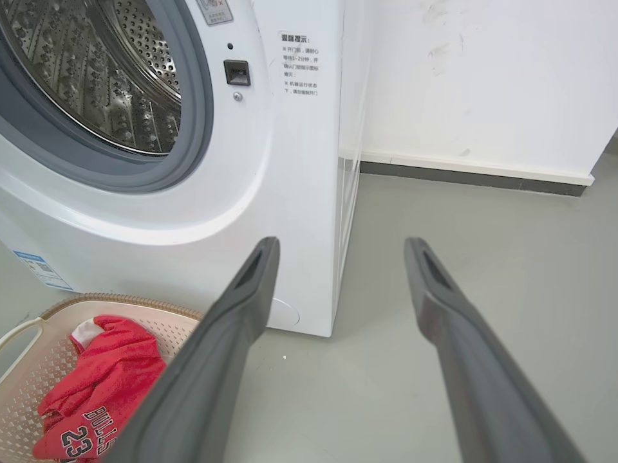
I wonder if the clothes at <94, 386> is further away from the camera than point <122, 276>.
no
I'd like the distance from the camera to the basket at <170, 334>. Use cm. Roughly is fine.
~55 cm
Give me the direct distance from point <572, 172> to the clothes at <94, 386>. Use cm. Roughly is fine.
~121 cm
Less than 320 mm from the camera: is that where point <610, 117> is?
no
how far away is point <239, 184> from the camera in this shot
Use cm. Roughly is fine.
~39 cm
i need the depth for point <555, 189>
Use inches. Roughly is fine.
~35 in
